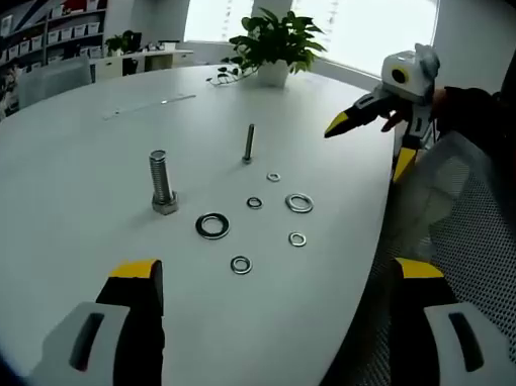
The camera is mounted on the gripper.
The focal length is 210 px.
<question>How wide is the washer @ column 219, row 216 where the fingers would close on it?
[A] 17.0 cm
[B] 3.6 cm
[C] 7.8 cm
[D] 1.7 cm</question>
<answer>B</answer>
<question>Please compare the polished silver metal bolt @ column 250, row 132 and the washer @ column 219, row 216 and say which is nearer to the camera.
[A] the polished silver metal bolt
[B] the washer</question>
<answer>B</answer>
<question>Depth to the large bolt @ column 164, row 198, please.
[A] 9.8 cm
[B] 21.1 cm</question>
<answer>B</answer>
